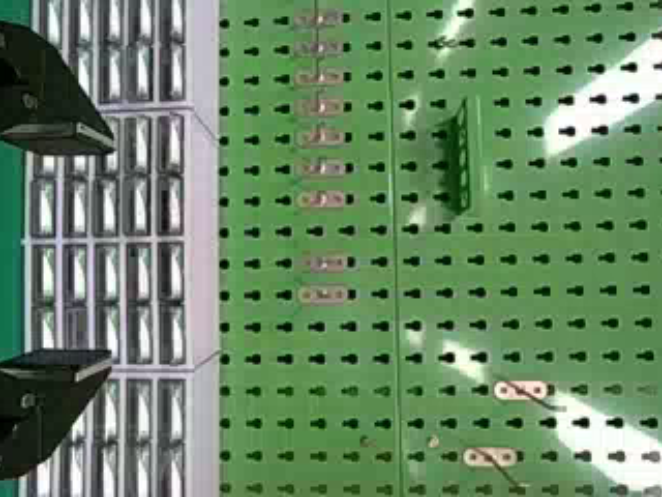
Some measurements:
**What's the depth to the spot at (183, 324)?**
about 54.8 cm

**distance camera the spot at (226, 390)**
about 70.3 cm

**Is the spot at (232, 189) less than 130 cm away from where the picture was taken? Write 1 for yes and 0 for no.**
1

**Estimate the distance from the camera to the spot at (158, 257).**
about 55.1 cm

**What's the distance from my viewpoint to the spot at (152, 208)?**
about 55.1 cm

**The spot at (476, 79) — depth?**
about 72.6 cm

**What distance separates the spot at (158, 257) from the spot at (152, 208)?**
about 6.3 cm

